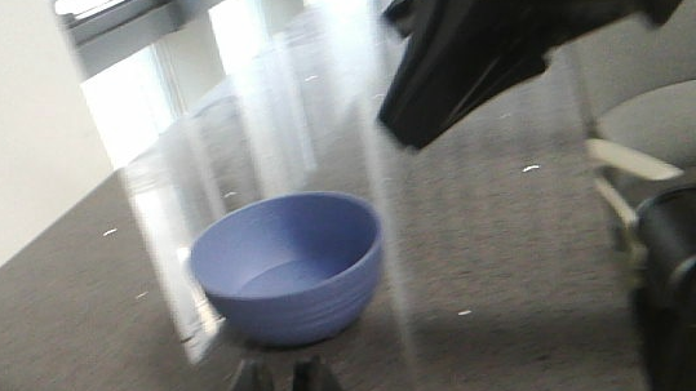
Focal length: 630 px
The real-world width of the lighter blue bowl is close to 124 mm.
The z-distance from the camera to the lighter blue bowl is 514 mm.
